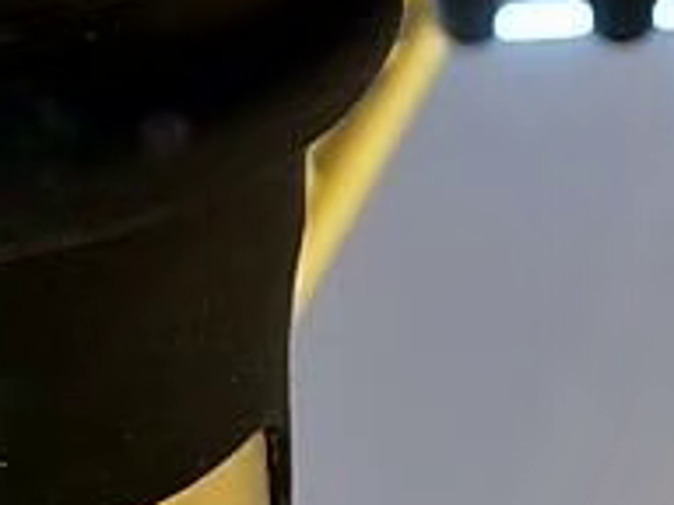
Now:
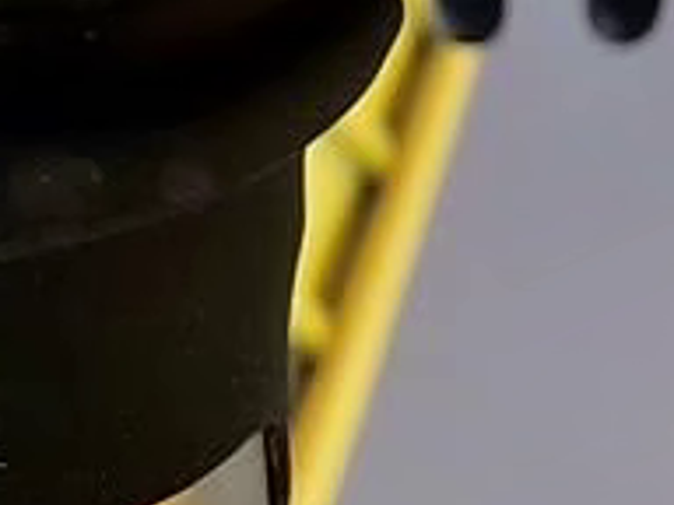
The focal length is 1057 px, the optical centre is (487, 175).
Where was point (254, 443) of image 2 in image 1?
on the gripper
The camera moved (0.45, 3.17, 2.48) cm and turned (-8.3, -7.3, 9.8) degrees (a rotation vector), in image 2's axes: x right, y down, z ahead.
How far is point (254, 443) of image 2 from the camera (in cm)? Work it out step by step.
Match in image 1: it moves with the camera, so can't triangulate
Depth by eye ≈ 8.0 cm
